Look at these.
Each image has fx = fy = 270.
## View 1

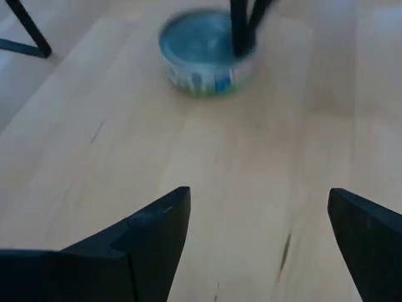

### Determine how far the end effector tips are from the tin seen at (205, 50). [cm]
About 17.6 cm

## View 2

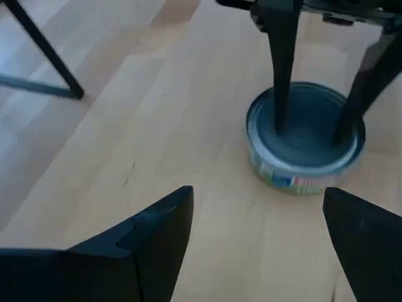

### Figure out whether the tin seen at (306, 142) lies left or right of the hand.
Right

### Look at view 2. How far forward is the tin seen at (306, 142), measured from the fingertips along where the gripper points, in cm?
About 9.5 cm

